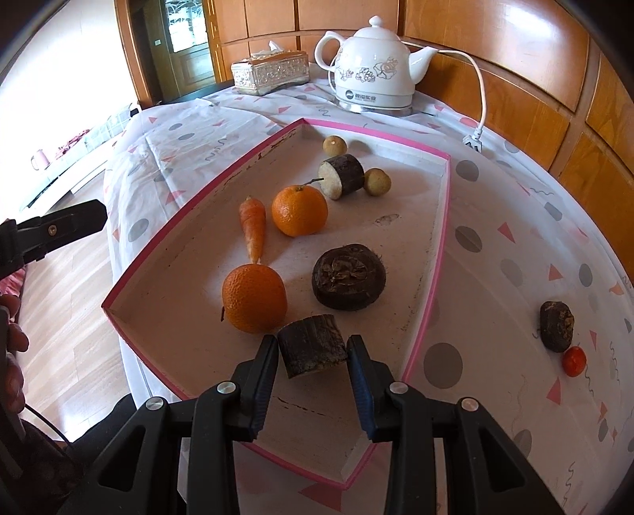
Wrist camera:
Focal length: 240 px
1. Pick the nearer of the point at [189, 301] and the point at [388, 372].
The point at [388, 372].
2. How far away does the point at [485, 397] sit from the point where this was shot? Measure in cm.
11.8 centimeters.
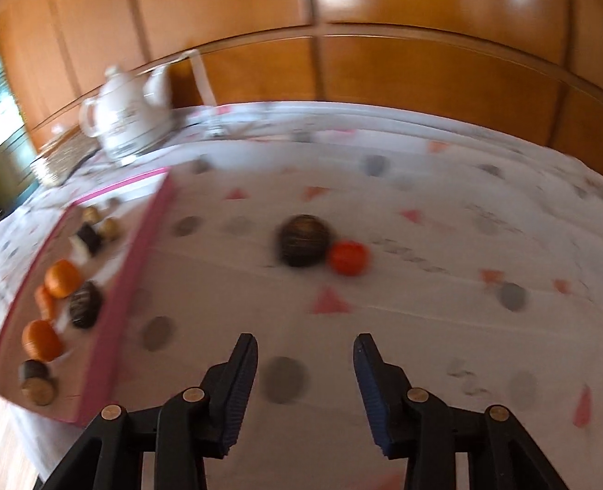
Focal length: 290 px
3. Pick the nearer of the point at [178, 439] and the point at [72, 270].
The point at [178, 439].
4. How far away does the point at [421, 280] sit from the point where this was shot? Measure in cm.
20.4 centimeters.
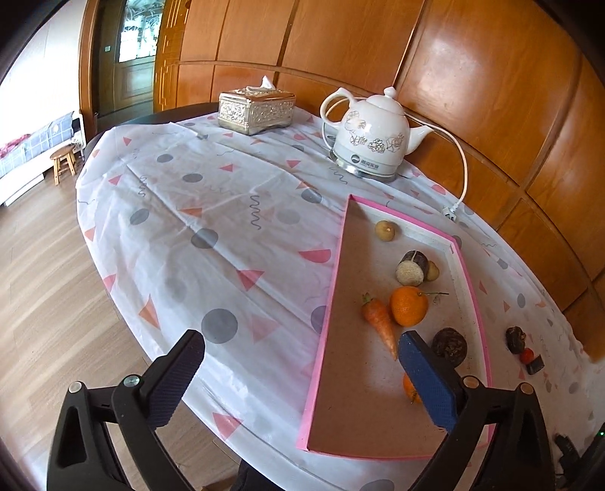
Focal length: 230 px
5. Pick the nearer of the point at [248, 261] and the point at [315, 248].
The point at [248, 261].
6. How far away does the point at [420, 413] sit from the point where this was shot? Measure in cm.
15.4 centimeters.
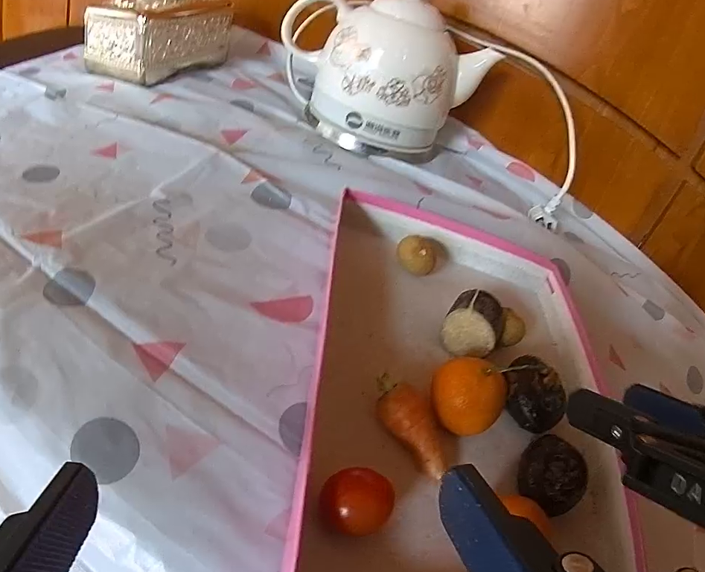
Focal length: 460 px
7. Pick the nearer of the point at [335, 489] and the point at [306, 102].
The point at [335, 489].
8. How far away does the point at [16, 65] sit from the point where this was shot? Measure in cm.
45.5 centimeters.
